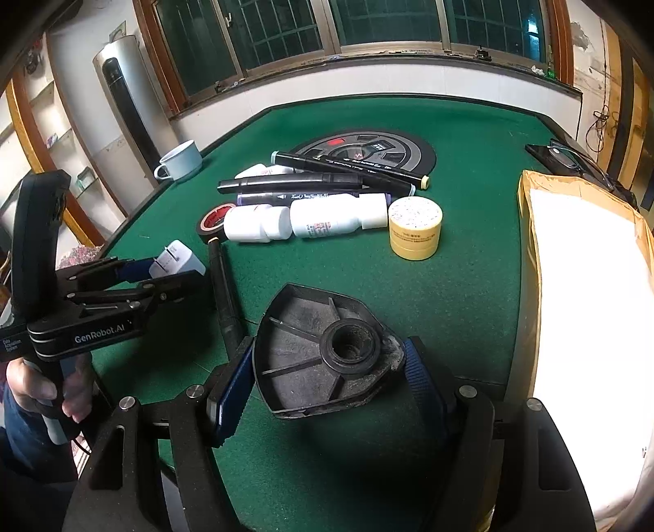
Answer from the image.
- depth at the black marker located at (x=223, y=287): 186 mm.
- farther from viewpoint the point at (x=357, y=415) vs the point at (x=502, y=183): The point at (x=502, y=183).
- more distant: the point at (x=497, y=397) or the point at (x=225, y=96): The point at (x=225, y=96).
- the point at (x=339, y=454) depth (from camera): 108 mm.
